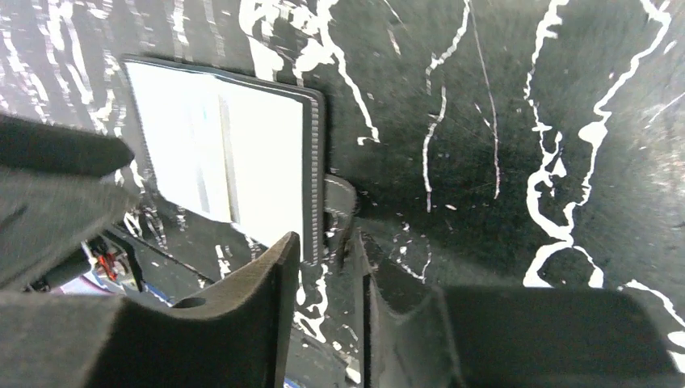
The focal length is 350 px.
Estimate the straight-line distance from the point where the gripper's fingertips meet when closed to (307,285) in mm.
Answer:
92

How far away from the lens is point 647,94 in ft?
0.33

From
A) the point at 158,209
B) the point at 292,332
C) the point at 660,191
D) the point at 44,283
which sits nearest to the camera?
the point at 660,191

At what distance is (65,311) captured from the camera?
32mm

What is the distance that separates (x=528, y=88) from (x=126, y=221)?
37.3 centimetres

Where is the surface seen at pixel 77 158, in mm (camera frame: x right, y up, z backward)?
(-132, 19, -171)

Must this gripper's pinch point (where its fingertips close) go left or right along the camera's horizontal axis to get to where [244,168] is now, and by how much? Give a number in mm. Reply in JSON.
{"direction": "left", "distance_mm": 48}

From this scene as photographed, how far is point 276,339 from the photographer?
0.11 metres

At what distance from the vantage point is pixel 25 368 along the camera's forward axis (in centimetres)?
2.9

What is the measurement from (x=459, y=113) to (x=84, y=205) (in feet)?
0.49

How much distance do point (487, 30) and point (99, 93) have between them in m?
0.29

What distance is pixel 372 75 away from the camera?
5.73 inches

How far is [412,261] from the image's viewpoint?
0.574 ft

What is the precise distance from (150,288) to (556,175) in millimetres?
414

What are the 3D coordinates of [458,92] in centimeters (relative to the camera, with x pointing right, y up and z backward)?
(4.3, 3.9, -13.0)

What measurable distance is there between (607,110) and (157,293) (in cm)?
42.5

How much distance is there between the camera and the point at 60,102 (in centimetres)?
31.9

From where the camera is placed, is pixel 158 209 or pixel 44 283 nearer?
pixel 158 209

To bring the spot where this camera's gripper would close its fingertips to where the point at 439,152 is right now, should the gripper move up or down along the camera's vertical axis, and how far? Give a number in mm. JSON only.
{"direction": "up", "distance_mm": 36}

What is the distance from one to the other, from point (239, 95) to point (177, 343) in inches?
6.03

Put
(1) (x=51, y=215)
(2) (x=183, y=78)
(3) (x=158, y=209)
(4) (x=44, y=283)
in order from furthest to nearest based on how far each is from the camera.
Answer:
(4) (x=44, y=283) > (3) (x=158, y=209) > (2) (x=183, y=78) > (1) (x=51, y=215)

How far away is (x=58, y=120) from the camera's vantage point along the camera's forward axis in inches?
13.31

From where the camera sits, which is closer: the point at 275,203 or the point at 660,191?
the point at 660,191

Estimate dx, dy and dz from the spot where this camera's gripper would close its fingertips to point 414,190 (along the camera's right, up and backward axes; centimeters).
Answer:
(4.0, 2.1, -0.8)

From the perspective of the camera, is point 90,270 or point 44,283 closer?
point 44,283

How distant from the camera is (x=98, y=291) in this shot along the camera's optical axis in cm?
48.2

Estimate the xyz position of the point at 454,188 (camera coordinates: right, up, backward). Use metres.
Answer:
(0.047, 0.004, -0.147)
